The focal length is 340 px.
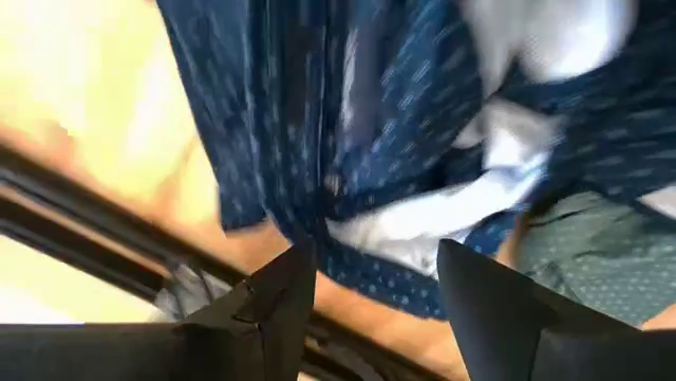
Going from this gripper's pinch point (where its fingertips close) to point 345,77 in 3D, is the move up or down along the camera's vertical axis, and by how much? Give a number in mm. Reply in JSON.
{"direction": "up", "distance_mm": 80}

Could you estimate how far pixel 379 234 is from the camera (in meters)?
0.246

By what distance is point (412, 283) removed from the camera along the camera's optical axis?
10.19 inches

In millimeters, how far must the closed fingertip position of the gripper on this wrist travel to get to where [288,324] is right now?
43

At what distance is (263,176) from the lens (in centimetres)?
21.1

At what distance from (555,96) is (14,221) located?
1.307ft

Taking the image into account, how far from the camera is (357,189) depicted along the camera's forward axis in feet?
0.715

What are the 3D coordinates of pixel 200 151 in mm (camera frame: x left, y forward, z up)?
(103, 250, 31)

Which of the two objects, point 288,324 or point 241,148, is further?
point 241,148

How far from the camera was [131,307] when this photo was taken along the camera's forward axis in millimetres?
321

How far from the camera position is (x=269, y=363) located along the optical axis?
0.063 meters

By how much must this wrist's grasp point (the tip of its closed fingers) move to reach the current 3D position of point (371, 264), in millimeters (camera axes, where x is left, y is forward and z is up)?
(-13, 149, -34)

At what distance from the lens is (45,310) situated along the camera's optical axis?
0.341m

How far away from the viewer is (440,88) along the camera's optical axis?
171 millimetres

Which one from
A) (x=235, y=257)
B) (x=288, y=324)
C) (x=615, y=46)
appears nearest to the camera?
(x=288, y=324)

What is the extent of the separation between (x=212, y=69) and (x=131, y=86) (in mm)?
67

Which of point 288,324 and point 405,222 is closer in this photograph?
point 288,324

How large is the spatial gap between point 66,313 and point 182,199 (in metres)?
0.201

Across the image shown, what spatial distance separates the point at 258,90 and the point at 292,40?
0.107 feet

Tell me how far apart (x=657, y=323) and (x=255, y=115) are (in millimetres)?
405

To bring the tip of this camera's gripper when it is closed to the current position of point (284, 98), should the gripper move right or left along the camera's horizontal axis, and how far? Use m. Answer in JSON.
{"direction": "left", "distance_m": 0.041}

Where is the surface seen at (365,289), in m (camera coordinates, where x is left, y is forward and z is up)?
(-0.020, 0.262, -0.073)

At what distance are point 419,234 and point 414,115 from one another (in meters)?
0.093

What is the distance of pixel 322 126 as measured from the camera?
19.6 centimetres

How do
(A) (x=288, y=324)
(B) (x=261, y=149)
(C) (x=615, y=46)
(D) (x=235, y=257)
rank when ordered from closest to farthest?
(A) (x=288, y=324)
(C) (x=615, y=46)
(B) (x=261, y=149)
(D) (x=235, y=257)

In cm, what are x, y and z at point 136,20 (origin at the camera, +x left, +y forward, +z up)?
(12.3, 20.4, 10.4)

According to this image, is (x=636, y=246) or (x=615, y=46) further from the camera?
(x=636, y=246)
